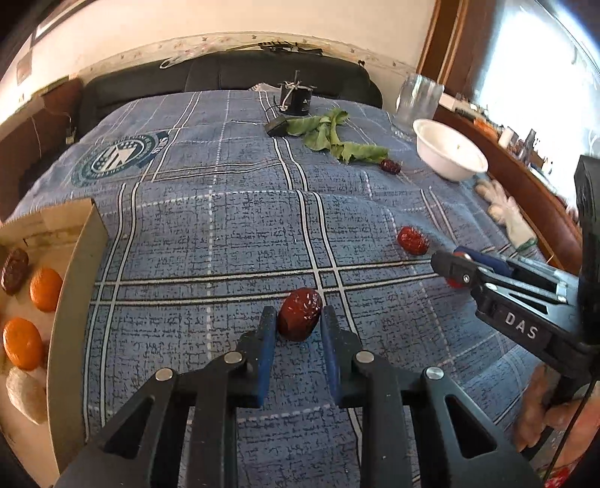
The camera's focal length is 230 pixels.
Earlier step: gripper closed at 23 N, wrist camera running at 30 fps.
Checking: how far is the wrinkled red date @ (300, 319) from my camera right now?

111 millimetres

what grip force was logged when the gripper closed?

23 N

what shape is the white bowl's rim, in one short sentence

The white bowl has a round rim.

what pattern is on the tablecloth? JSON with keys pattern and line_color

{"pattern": "plaid of crossing stripes", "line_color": "white and dark"}

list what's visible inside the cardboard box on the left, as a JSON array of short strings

["orange round fruit", "orange round fruit", "dark reddish-brown wrinkled fruit", "pale tan oblong item"]

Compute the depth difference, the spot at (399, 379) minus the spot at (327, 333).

-27 millimetres

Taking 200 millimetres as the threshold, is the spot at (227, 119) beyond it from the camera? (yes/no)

Yes

